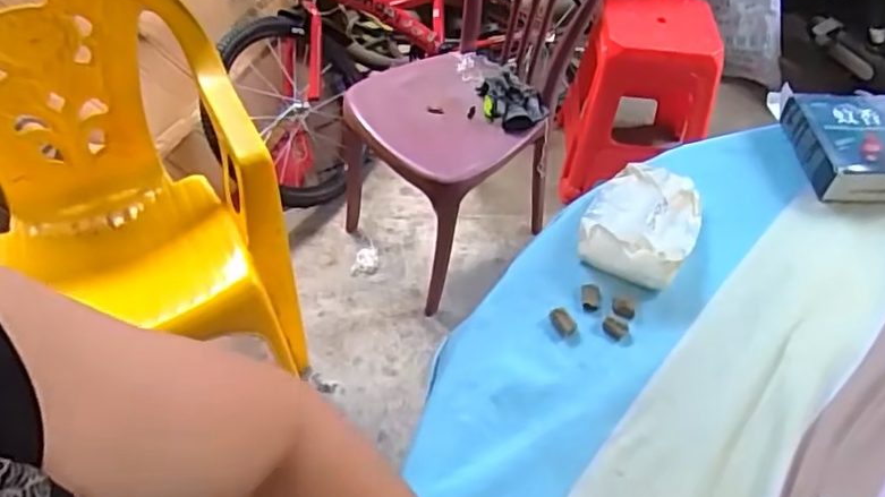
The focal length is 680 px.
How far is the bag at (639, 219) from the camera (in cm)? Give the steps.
Opposite edges: (663, 168), (619, 278)
Physical size ≈ 12.6 cm
Apparent size = sqrt((663 - 619)^2 + (278 - 168)^2) = 118 px
Distance = focal length * physical size / apparent size = 680 * 12.6 / 118 = 72.6 cm
